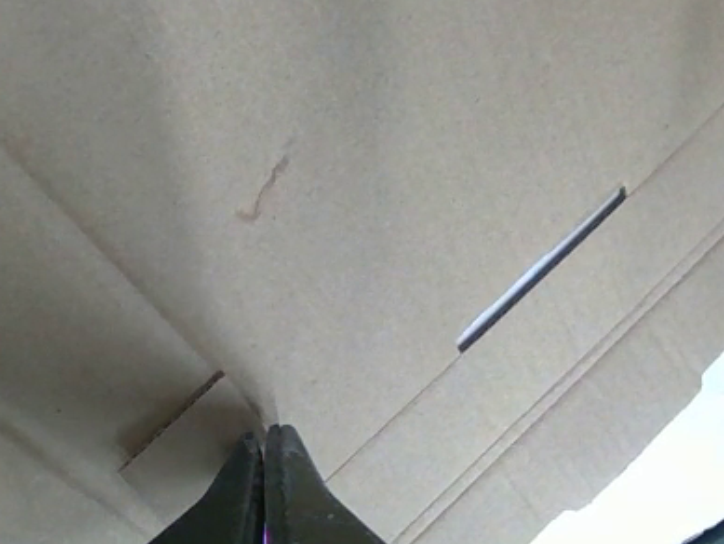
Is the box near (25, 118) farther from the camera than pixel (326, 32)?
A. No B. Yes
A.
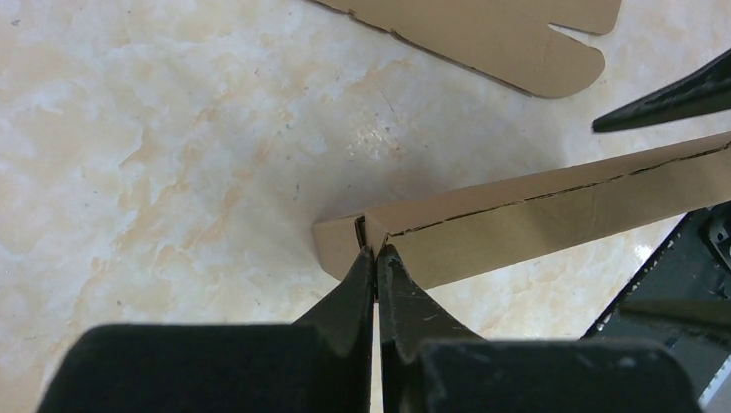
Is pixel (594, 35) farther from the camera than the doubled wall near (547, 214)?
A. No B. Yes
B.
